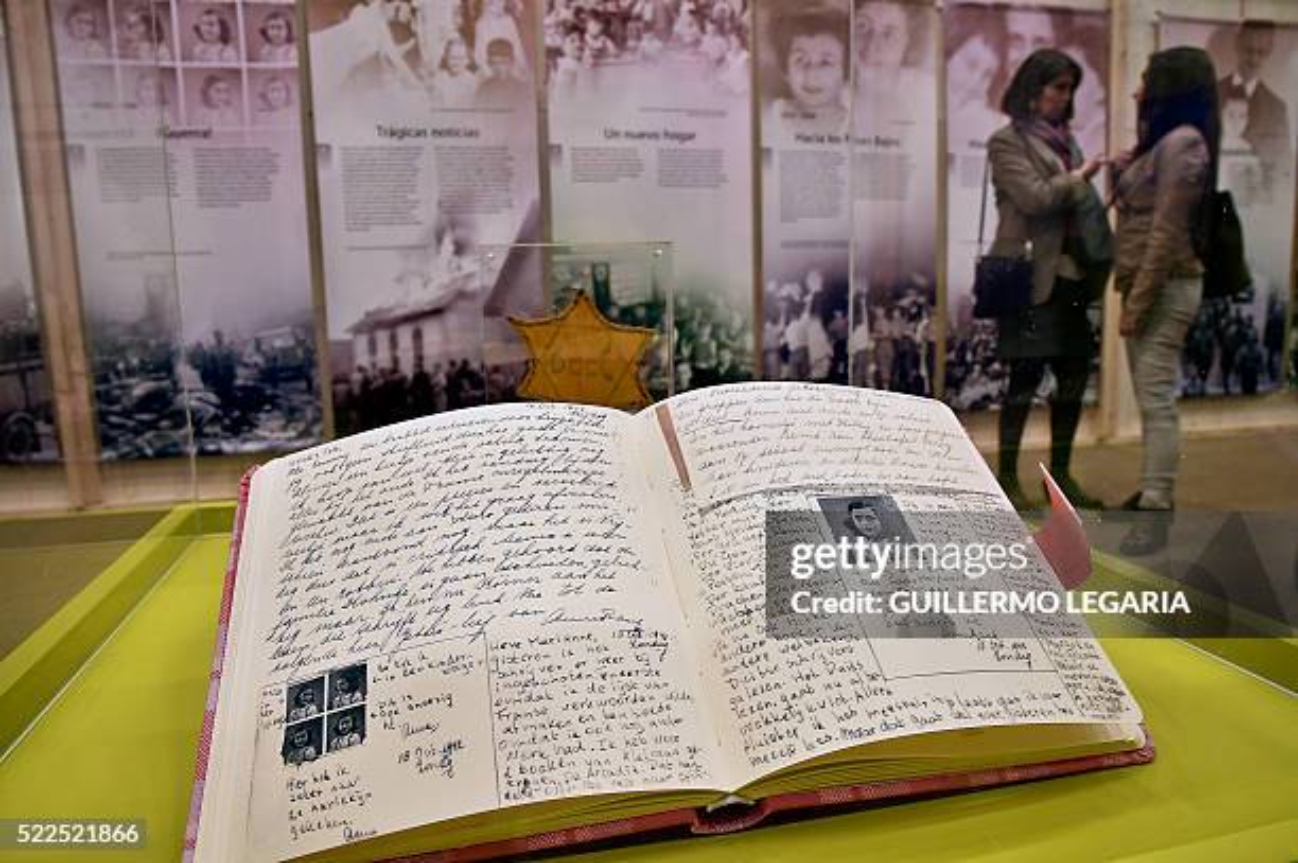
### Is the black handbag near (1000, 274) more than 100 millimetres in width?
Yep.

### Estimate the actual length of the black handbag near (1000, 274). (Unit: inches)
Roughly 22 inches.

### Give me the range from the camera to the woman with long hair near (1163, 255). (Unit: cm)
The depth is 461 centimetres.

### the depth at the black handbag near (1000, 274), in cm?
Somewhere near 497 centimetres.

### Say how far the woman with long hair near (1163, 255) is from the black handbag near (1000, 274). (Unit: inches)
About 22 inches.

